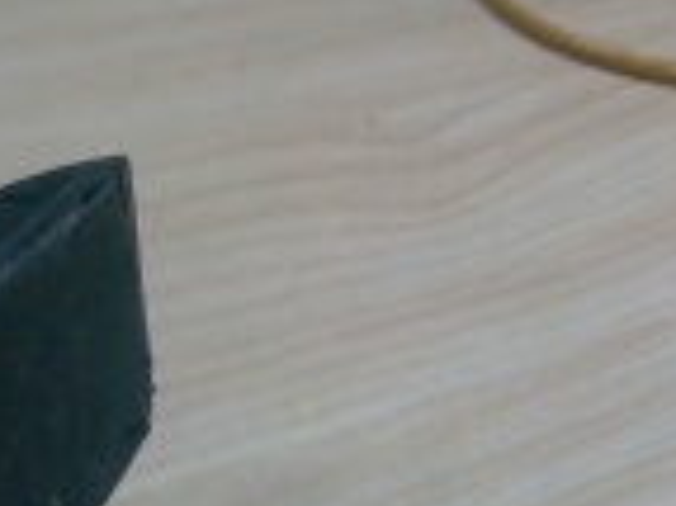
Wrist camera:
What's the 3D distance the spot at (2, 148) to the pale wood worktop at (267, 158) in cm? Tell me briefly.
About 6.1 centimeters.
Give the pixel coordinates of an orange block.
I can't spot any orange block.
